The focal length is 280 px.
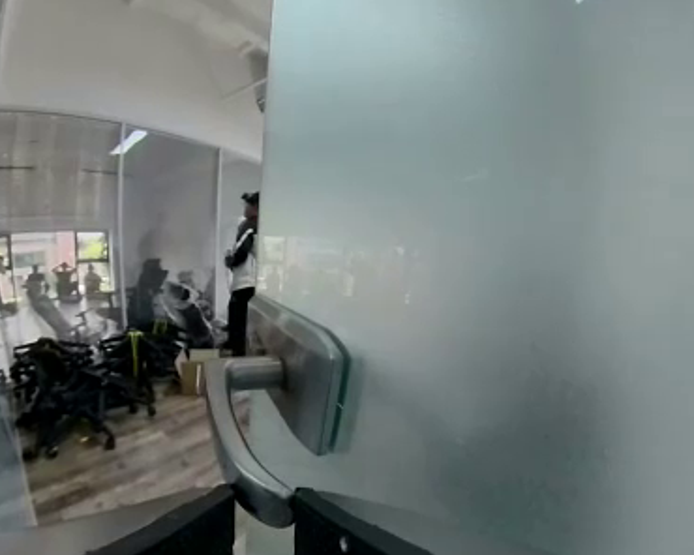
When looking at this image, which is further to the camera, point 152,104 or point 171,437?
point 152,104

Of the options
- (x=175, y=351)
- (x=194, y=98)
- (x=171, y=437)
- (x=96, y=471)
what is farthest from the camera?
(x=194, y=98)

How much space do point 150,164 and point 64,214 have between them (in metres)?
0.978

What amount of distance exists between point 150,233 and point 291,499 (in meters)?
3.026

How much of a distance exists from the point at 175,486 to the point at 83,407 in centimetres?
66.0

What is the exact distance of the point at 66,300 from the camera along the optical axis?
5.369 ft

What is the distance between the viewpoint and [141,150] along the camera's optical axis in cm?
224.8

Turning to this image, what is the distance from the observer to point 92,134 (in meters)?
1.818

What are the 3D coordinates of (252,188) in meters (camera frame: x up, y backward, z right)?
(1.174, -3.525, -1.139)

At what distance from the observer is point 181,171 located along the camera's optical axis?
2654mm

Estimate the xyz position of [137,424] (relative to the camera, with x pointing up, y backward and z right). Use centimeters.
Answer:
(-79.3, -113.6, -114.2)

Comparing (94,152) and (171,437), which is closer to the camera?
(171,437)

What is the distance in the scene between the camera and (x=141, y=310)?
229.1cm

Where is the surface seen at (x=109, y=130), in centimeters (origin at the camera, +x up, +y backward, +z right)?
(149.4, -195.0, -196.5)

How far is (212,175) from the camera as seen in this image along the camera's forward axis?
9.917 feet

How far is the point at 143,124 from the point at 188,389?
2.485 m

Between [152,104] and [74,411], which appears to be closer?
[74,411]

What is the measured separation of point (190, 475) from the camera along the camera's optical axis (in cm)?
90.4

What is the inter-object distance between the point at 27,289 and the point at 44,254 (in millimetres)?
331

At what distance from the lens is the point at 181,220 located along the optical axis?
2.693 metres

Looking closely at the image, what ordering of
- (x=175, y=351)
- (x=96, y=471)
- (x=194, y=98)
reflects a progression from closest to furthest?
(x=96, y=471) → (x=175, y=351) → (x=194, y=98)

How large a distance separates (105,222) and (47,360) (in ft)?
4.907

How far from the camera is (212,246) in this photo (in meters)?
3.074
